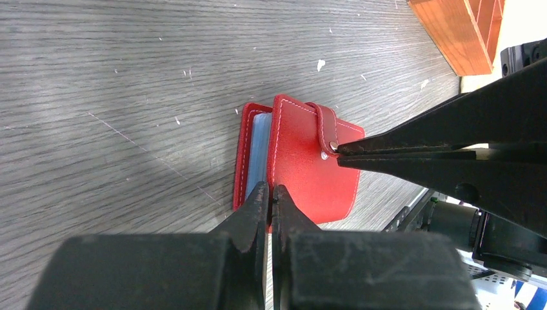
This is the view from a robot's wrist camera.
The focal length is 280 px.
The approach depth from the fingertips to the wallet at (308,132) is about 3.3cm.
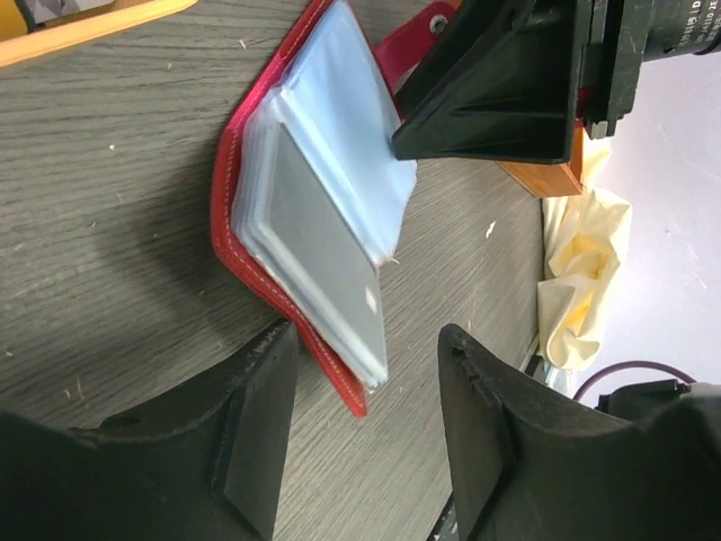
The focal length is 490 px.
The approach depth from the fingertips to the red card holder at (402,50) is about 16.8cm.
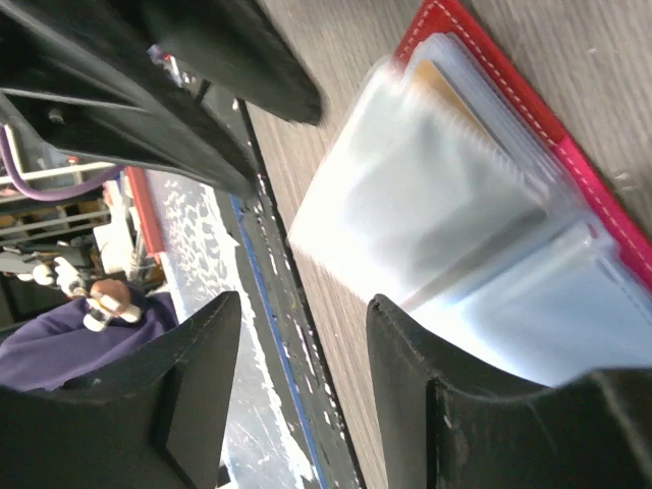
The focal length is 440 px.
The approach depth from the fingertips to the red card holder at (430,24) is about 5.2cm.
